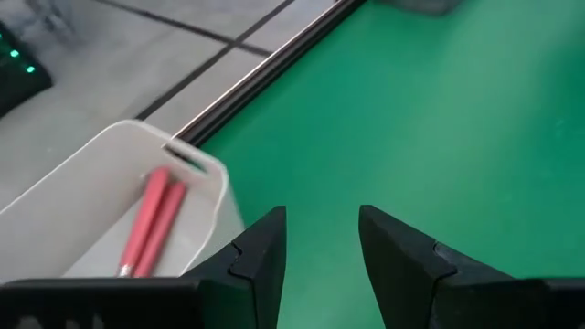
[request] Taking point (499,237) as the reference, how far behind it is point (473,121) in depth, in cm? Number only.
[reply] 7.5
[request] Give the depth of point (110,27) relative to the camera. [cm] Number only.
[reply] 249.2
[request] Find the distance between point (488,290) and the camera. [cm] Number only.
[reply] 4.5
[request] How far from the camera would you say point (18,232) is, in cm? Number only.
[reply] 22.1
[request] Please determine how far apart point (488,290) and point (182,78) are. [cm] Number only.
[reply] 209.1
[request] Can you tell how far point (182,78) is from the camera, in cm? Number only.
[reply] 190.1
